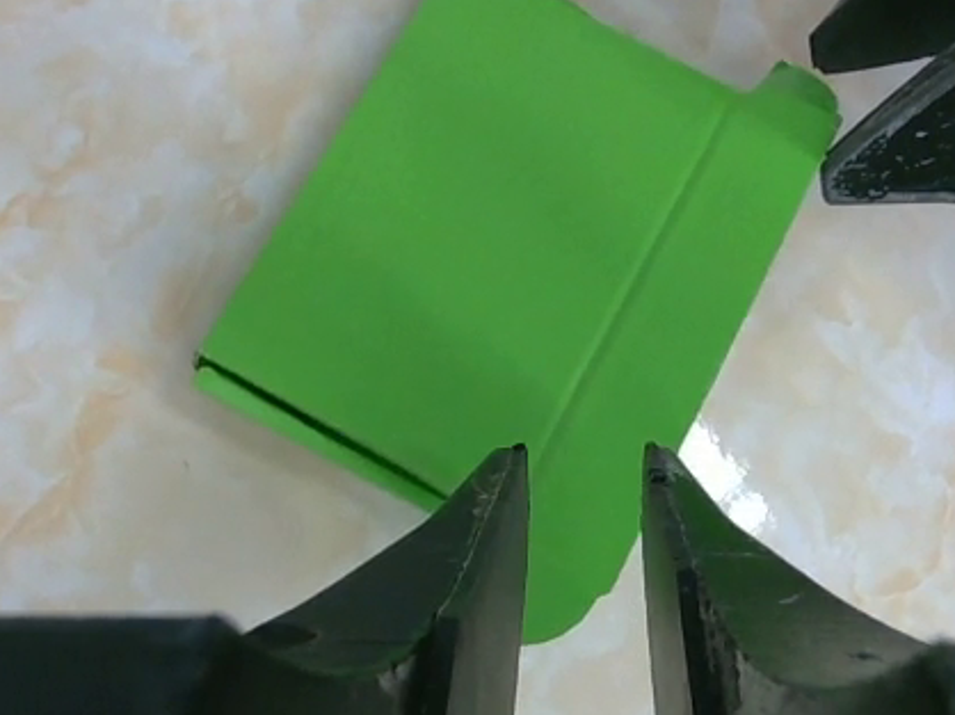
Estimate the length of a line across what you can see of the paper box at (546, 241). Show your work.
Actual size ≈ 12.3 cm
Opposite edges: (392, 487), (664, 53)
Size in pixels = √((664 - 392)² + (487 - 53)²) = 512 px
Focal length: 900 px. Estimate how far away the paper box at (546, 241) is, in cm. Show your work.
Distance = focal length × actual size / size in pixels = 900 × 12.3 / 512 = 21.6 cm
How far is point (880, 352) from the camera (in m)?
0.289
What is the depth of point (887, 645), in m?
0.072
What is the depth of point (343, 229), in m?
0.202
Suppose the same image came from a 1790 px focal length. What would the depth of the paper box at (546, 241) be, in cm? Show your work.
Distance = focal length × actual size / size in pixels = 1790 × 12.3 / 512 = 43.0 cm
